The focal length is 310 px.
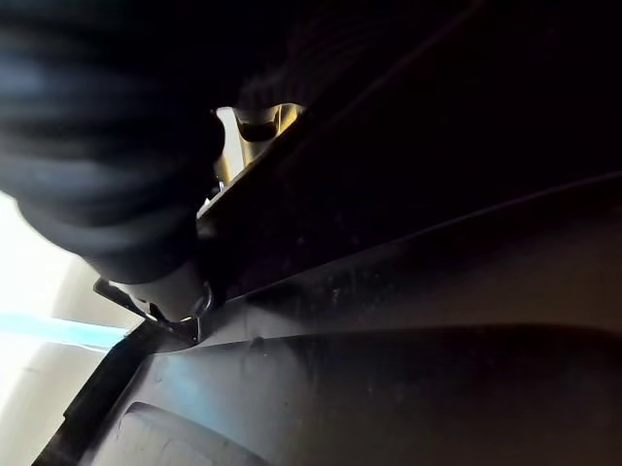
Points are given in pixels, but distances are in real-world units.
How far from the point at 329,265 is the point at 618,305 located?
53 mm

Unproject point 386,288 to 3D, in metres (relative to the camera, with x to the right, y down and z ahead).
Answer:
(0.020, 0.009, 0.067)

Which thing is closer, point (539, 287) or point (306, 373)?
point (539, 287)

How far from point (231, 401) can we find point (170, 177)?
0.067 m

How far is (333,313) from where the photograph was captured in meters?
0.075

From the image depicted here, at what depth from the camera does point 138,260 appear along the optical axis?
0.244ft

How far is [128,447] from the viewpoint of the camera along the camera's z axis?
0.124 meters

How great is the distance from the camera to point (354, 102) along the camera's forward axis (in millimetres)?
68

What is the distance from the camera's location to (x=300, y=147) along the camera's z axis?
0.077 m

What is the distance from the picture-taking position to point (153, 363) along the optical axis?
147mm

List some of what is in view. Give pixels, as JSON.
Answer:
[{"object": "dark box wall", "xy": [438, 290]}]

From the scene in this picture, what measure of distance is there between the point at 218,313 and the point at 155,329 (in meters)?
0.048

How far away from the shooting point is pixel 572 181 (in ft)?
0.169

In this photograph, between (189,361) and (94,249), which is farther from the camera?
(189,361)

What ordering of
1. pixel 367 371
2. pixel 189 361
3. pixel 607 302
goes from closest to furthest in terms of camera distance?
pixel 607 302 < pixel 367 371 < pixel 189 361

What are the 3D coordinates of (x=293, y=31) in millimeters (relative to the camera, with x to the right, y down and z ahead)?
(-1, -43, 62)

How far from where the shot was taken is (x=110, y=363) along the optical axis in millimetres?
175
